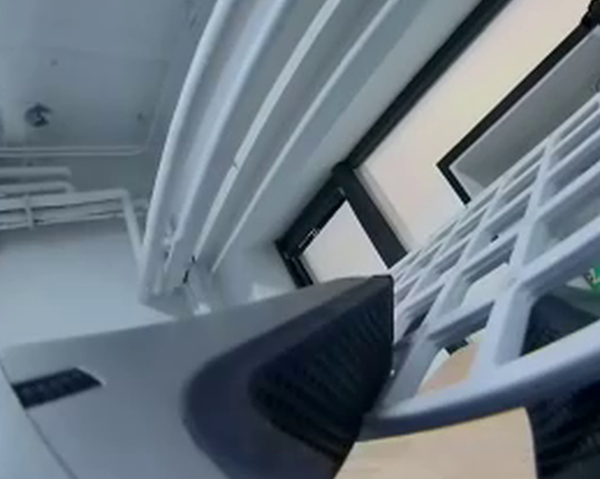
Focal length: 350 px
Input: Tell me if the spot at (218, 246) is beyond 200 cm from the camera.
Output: Yes
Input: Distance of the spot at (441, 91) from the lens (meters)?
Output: 1.284 m
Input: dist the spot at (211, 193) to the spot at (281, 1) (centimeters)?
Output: 114.1 cm
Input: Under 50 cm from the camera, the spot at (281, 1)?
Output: No
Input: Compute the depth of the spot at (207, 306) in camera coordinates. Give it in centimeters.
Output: 283.3 cm
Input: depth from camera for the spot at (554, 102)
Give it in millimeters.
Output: 495 mm
